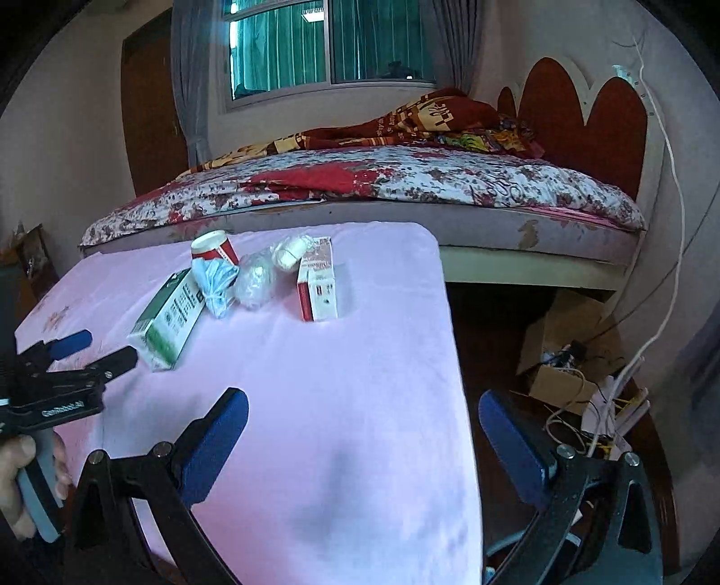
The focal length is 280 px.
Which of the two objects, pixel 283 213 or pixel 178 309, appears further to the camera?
pixel 283 213

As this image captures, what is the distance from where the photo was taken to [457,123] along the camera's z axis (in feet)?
3.273

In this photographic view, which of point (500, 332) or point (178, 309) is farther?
point (500, 332)

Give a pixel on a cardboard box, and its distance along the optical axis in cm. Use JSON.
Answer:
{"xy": [562, 360], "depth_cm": 68.4}

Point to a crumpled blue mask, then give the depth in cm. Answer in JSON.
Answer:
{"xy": [217, 283], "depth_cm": 29.4}

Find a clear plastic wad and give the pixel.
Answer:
[255,285]

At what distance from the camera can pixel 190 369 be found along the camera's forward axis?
0.794 ft

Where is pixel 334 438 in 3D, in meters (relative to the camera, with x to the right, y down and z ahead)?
(-0.021, 0.093, 0.184)

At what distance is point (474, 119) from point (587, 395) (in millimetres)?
1190

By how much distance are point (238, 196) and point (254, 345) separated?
1.473 ft

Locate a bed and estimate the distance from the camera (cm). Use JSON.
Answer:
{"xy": [405, 189], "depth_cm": 50.8}

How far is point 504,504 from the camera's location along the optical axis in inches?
17.49

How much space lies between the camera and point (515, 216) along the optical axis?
51.4 cm

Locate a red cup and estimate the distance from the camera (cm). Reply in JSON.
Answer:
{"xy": [214, 249], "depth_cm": 30.5}

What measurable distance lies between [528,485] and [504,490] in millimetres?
606

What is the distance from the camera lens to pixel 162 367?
23.6 cm

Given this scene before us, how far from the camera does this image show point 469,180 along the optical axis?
514 mm

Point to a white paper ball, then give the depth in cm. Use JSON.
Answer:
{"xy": [290, 251], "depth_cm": 29.0}

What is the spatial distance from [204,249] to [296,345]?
179 mm

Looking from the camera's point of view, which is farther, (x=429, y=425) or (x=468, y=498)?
(x=429, y=425)

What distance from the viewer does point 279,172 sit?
56.8 cm

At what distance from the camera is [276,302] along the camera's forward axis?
32.2 cm

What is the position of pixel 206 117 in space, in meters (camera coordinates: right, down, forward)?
(-1.218, -1.501, 1.505)
